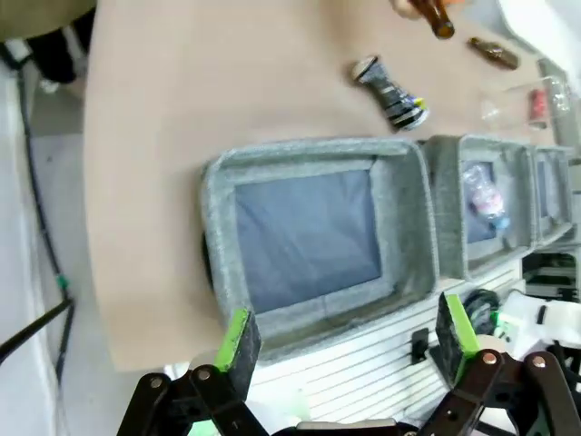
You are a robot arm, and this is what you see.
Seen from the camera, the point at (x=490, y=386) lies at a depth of 3.0 in.
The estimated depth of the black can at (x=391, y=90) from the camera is 17.7 in.
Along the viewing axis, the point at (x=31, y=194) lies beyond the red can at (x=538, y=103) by 20.9 in.
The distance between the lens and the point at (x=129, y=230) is 13.8 in.
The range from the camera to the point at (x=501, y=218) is 23.0 in.
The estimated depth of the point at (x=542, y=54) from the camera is 34.1 in.
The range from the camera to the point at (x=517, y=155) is 22.0 in.
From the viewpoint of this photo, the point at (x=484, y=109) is 24.5 in away.
